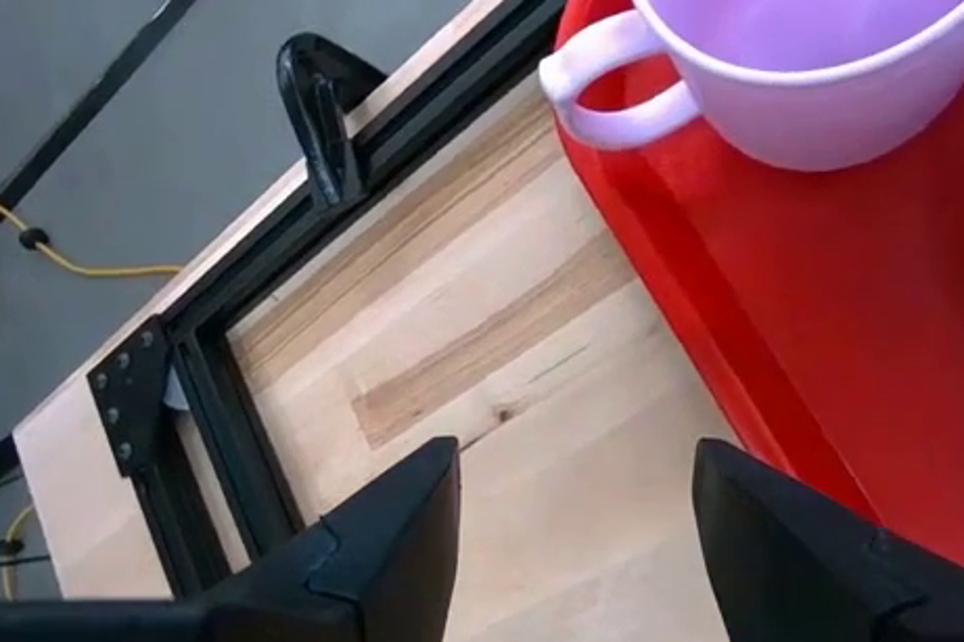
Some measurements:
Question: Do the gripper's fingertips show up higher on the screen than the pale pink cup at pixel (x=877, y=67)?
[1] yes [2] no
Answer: 2

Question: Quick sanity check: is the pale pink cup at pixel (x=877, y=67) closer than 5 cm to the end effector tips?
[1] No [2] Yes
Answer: 1

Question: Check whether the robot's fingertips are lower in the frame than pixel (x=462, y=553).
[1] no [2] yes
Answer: 1

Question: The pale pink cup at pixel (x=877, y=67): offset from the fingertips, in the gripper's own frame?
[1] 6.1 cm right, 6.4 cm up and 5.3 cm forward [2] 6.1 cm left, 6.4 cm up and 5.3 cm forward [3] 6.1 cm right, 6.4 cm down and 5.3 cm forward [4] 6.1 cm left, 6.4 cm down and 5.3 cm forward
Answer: 1

